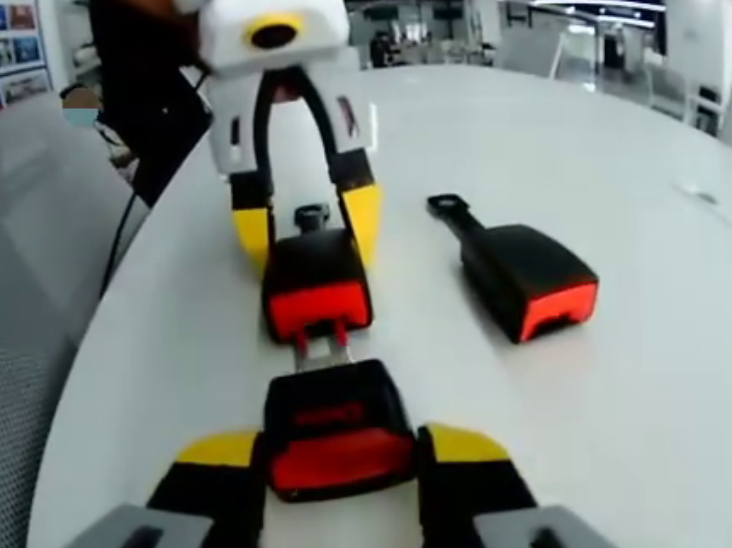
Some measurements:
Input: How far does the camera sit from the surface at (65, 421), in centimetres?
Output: The surface at (65, 421) lies at roughly 12.8 centimetres from the camera.
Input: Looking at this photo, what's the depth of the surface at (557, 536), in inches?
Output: The depth of the surface at (557, 536) is 1.9 inches.
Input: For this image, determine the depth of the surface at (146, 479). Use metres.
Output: The surface at (146, 479) is at a depth of 0.110 metres.
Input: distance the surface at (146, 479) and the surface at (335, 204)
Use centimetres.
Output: The straight-line distance between the surface at (146, 479) and the surface at (335, 204) is 24.2 centimetres.
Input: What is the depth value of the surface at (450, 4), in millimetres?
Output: The camera is separated from the surface at (450, 4) by 4866 millimetres.
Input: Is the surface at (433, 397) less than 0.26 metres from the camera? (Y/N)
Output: Y
